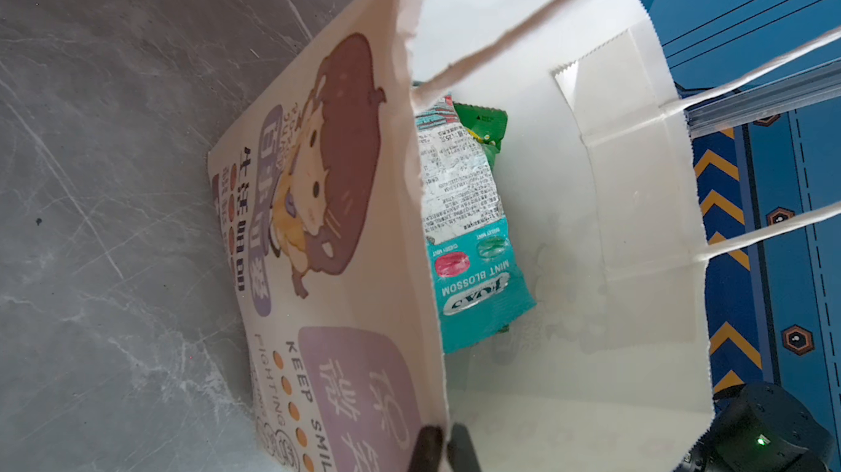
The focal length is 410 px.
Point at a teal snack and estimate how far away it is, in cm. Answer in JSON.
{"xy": [473, 274], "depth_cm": 23.0}
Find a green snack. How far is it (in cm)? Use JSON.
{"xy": [482, 123], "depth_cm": 27.4}
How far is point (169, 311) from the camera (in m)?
0.28
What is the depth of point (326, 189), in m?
0.13
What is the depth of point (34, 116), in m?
0.26
